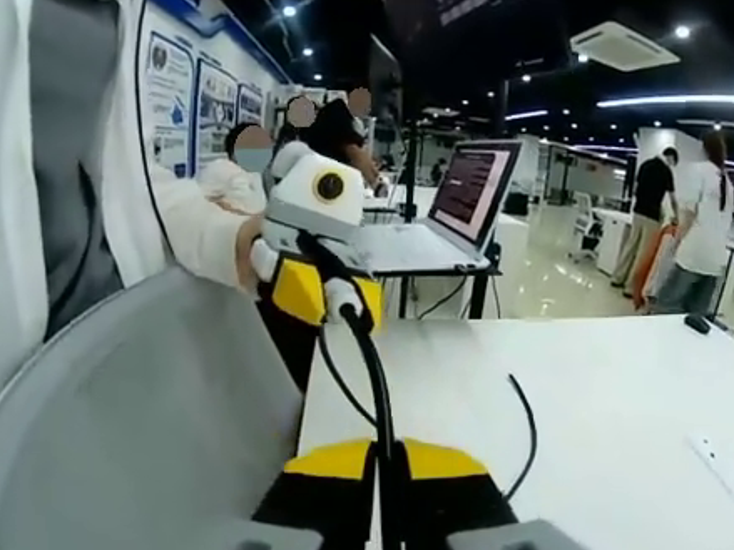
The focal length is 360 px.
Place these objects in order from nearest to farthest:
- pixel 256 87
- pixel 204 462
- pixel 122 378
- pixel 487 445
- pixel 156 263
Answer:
pixel 122 378 < pixel 204 462 < pixel 156 263 < pixel 487 445 < pixel 256 87

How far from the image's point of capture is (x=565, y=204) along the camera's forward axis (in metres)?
4.507

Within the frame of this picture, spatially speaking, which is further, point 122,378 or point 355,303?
point 122,378

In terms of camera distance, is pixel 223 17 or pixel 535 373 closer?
pixel 535 373

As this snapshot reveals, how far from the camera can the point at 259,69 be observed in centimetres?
337.4

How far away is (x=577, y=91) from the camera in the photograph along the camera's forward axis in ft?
13.123

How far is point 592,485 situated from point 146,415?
0.477 m

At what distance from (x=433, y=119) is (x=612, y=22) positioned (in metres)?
2.669

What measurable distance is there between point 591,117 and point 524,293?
3.666m

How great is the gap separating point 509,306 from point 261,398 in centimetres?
247.5

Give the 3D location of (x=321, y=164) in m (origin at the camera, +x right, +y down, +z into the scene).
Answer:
(-0.037, -0.090, 0.276)

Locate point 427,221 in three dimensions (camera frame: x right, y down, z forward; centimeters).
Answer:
(16.0, -14.4, 92.5)

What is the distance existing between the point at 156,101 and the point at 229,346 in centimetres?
217.2

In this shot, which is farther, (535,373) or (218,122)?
(218,122)

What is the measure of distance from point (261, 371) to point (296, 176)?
25.8 centimetres

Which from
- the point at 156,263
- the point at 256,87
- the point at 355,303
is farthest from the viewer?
the point at 256,87

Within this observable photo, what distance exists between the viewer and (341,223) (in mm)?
287

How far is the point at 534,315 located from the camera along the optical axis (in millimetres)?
2426

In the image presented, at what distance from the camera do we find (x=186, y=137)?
2.193 metres

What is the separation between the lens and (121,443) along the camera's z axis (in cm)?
19.5

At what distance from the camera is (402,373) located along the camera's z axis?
550mm

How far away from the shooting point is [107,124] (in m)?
0.238

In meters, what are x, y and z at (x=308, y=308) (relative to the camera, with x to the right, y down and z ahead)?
(-0.033, 0.019, 0.195)
